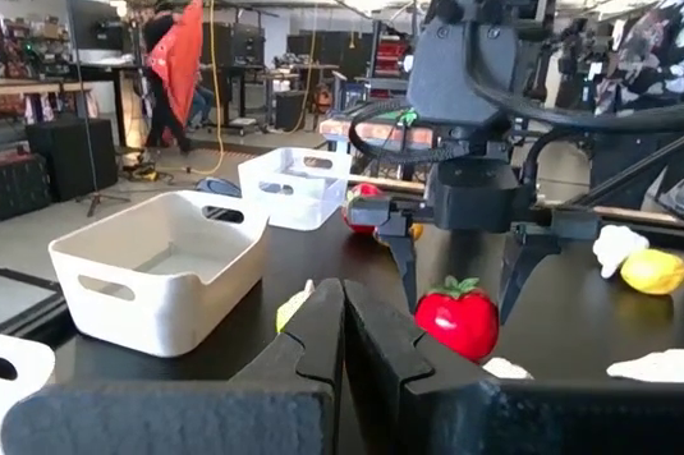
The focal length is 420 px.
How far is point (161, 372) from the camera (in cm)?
32.9
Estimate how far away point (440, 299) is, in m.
0.33
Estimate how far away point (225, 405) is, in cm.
3.5
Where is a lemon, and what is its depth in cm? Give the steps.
Position in the image: (653, 269)
Endpoints: (648, 293), (660, 252)
Apparent size = √((660 − 648)² + (293 − 252)²) = 43 px
Physical size ≈ 4.9 cm
Depth = focal length × physical size / apparent size = 420 × 4.9 / 43 = 47.9 cm
